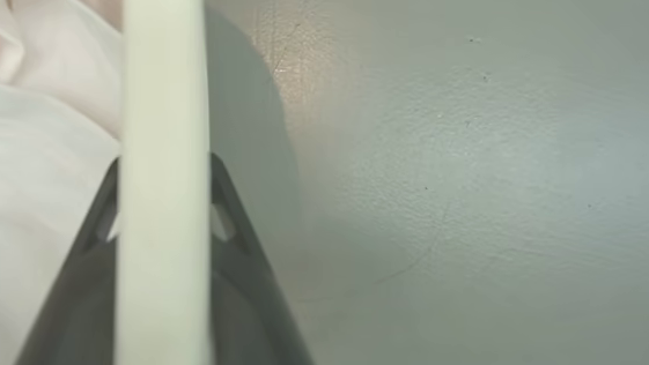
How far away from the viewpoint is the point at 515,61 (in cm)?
22.9

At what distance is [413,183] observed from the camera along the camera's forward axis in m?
0.231

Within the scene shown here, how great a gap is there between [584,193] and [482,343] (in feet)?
0.213

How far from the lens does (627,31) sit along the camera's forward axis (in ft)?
0.748

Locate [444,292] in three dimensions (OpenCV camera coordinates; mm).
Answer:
(43, 41, 229)

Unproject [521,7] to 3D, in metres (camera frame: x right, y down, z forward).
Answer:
(0.071, -0.066, 0.229)

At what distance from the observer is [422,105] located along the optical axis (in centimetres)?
23.1

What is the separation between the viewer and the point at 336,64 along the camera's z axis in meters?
0.232

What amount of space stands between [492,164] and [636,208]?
0.049 metres

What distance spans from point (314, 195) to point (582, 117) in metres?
0.099

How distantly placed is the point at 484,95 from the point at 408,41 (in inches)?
1.35

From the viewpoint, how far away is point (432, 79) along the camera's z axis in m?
0.231

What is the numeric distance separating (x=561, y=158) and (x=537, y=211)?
0.021 metres

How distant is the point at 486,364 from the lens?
0.228 meters

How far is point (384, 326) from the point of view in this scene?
22.9cm

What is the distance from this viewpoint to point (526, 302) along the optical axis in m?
0.228

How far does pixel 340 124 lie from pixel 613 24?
0.101 m

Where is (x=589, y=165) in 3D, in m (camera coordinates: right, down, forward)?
(0.092, -0.007, 0.229)
